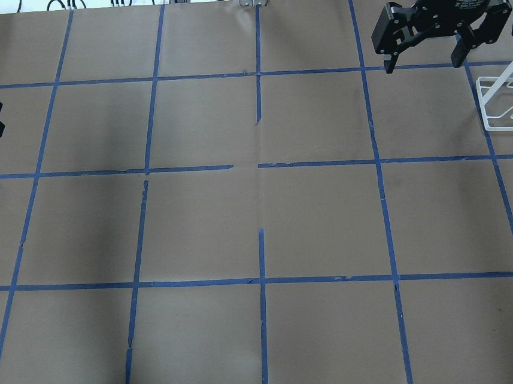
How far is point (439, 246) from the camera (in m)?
0.797
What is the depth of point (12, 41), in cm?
107.1
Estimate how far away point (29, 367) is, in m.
0.746
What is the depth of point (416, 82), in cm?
94.8
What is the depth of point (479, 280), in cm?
76.6
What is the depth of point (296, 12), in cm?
105.1
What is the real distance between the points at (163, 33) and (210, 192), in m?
0.451
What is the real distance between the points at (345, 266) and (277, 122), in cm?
34.1
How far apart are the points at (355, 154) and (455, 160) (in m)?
0.204
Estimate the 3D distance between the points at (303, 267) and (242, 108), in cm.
37.8
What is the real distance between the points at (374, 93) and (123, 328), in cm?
71.5
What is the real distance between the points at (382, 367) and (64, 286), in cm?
60.0
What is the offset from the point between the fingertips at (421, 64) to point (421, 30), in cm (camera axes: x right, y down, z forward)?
-3.1, -2.0, -7.7
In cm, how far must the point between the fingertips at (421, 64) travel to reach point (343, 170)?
33.1
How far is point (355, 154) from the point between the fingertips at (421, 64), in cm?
33.2
